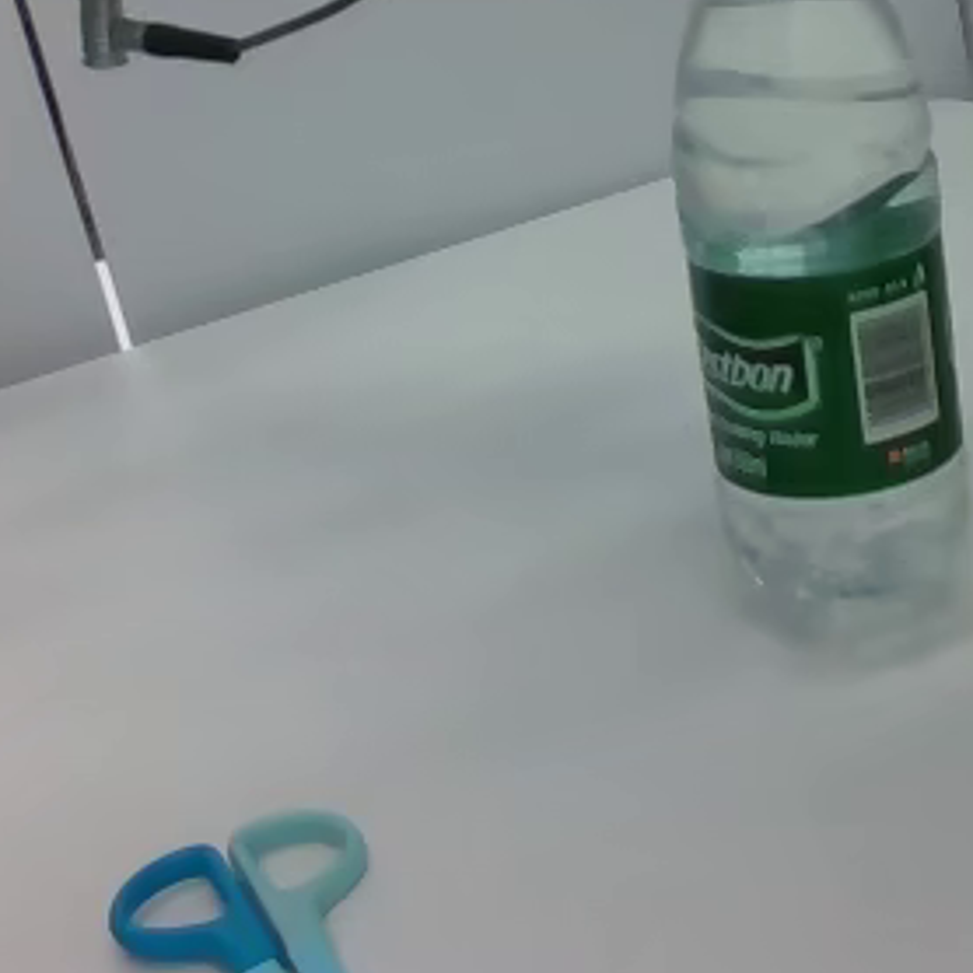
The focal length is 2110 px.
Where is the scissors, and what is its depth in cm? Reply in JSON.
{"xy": [267, 939], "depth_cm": 42.3}
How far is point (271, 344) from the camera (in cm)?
82.7
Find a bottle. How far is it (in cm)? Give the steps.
Pixel: (803, 127)
Edges: (687, 248), (941, 216)
Size in pixels = sqrt((941 - 687)**2 + (248 - 216)**2) = 256 px
Real size ~ 5.9 cm
Distance = focal length * real size / size in pixels = 2110 * 5.9 / 256 = 48.6 cm
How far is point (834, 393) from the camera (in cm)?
47.2
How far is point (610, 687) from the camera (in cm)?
50.8
